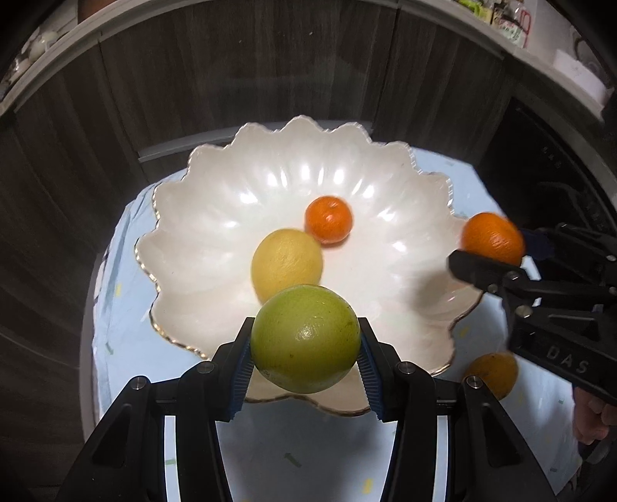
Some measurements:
Question: Estimate how far from the lens pixel 246,449 is. Roughly is fine.
Answer: around 14cm

Question: Estimate how far pixel 211,250 lies from pixel 276,263 in the physical scene. Roughly is fine.
Answer: around 9cm

Question: Does the camera see pixel 211,250 from a shorter distance than pixel 338,135?
Answer: yes

